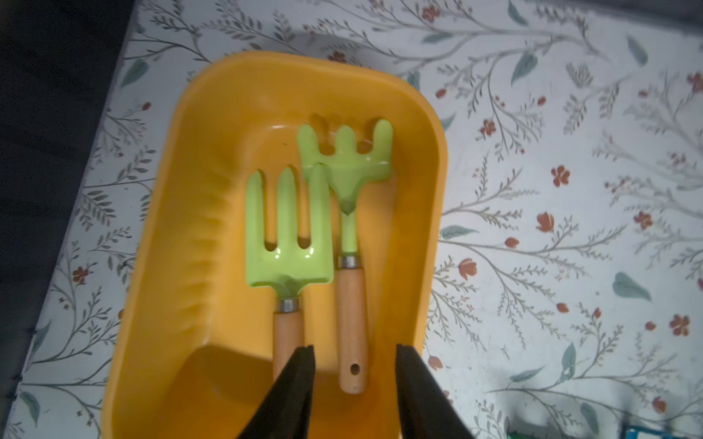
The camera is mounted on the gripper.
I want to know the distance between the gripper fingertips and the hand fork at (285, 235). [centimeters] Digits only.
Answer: 12.2
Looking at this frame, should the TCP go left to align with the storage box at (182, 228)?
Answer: Yes
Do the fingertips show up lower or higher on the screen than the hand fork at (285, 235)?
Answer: Lower
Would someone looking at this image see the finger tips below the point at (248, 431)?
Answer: No
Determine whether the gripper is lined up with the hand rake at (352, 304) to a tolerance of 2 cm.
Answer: No
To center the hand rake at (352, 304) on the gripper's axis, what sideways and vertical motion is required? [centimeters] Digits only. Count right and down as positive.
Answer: 0.1, 4.7
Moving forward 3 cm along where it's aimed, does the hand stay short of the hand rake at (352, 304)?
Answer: Yes
